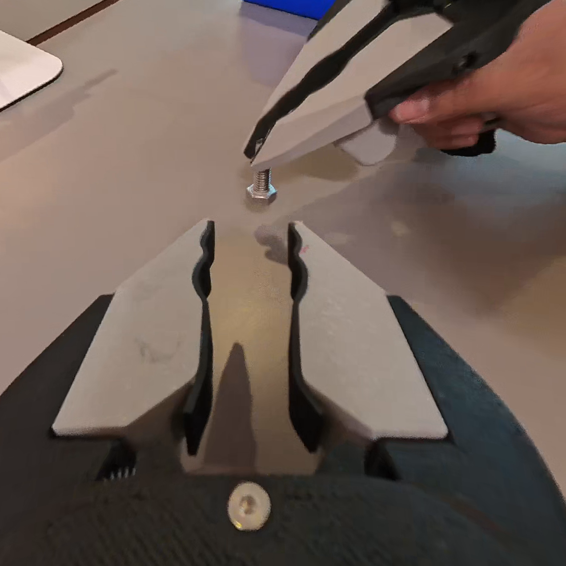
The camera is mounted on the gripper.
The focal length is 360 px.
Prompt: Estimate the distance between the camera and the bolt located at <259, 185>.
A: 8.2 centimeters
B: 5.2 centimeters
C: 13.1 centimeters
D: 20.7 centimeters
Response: D

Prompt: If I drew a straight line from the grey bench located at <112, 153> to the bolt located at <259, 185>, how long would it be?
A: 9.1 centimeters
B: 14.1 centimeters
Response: B

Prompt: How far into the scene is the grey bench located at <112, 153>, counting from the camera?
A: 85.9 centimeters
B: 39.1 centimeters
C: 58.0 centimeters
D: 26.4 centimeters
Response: D

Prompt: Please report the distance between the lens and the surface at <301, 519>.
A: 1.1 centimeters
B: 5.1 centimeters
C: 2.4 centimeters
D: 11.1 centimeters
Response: B

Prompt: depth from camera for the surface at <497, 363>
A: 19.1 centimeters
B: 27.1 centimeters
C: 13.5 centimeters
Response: A

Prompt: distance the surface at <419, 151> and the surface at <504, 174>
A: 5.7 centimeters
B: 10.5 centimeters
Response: A

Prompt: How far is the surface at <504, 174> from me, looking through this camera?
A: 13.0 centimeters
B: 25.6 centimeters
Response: B

